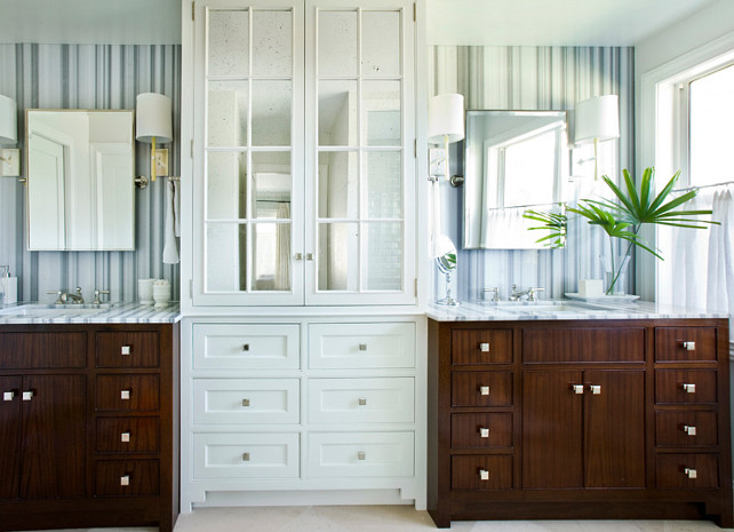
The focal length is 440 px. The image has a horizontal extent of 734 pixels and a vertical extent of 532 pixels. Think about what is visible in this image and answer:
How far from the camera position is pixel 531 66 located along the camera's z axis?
262 centimetres

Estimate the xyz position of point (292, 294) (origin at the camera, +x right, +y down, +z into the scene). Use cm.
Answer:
(-36, 14, 212)

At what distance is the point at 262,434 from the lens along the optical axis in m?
2.11

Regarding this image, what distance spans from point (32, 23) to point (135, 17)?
57 centimetres

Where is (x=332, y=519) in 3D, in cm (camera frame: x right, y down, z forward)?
(-16, 119, 205)

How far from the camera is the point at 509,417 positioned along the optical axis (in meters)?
2.00

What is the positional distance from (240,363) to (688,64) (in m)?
2.80

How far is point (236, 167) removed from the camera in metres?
2.13

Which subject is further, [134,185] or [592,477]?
[134,185]

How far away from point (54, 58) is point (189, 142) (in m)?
1.18

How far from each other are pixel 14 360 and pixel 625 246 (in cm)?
325

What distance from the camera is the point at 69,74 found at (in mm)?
2510

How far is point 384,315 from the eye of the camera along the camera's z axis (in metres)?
2.13

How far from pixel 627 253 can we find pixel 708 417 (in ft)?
2.92

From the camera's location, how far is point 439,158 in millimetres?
2322

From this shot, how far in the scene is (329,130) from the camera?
2.15 m

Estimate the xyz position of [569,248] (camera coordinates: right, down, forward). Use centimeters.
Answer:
(122, -10, 265)

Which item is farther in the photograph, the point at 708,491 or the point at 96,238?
the point at 96,238

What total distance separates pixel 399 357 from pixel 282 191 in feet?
3.23

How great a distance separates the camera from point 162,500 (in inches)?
77.3
